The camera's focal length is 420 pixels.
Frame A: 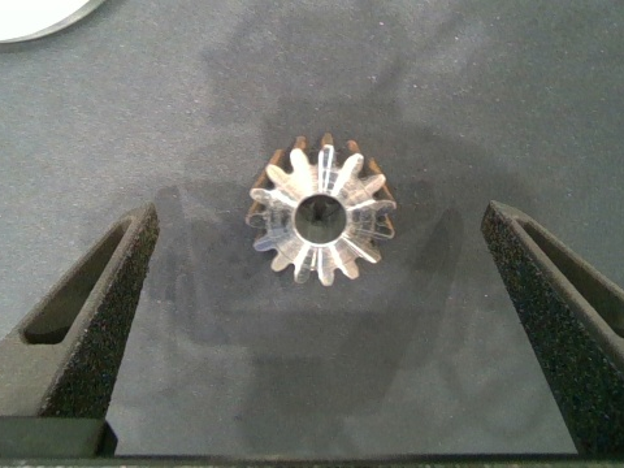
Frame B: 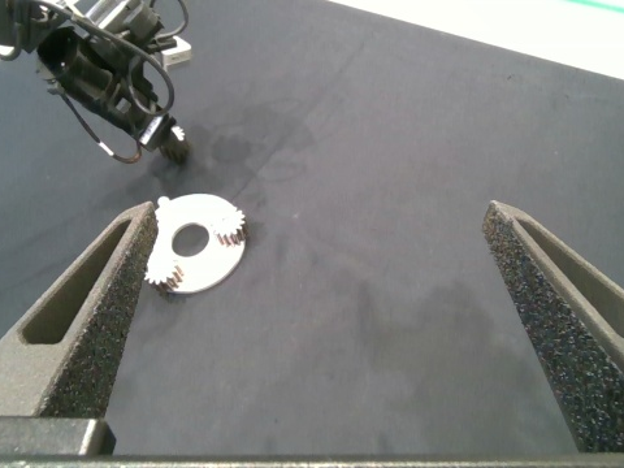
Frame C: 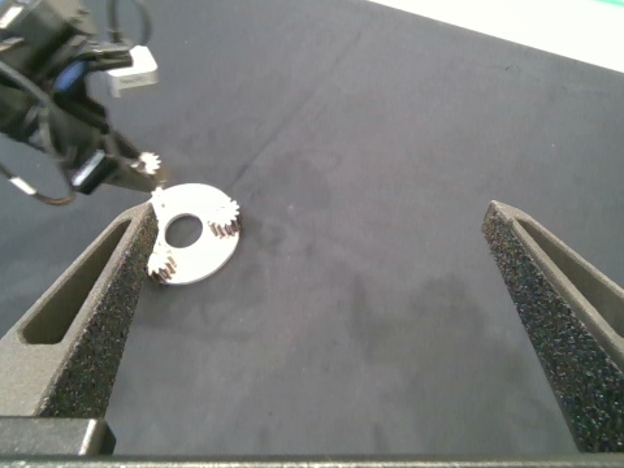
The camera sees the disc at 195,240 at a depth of 0.505 m.
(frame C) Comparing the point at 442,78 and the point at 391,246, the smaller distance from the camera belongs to the point at 391,246.
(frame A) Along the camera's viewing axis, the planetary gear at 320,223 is 0.127 m out.
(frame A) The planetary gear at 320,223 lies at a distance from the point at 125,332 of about 0.062 m.
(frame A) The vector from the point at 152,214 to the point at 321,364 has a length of 0.089 m.
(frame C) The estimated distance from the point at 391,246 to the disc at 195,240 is 0.234 m.
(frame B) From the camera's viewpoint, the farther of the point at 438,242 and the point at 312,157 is the point at 312,157.
